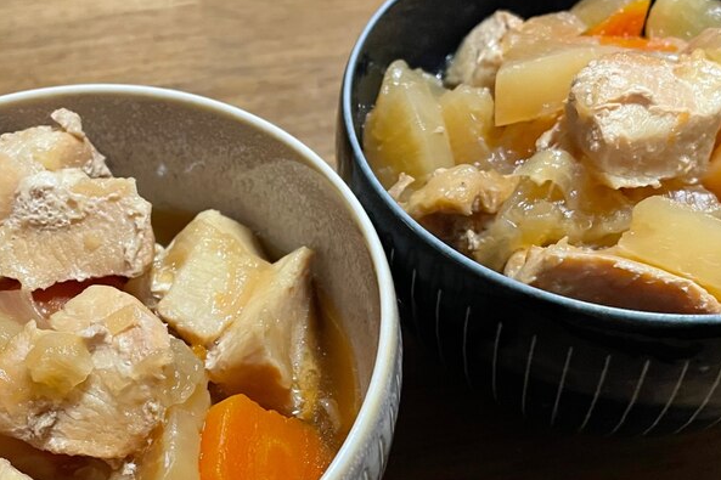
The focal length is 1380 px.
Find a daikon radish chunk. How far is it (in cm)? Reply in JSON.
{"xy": [406, 128], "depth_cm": 34.2}
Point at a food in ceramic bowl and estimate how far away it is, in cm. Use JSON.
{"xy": [568, 171], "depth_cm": 32.5}
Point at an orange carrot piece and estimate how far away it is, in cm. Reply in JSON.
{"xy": [254, 469], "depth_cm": 28.0}
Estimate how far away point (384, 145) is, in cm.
34.6
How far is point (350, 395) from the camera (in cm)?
30.6
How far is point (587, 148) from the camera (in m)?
0.322
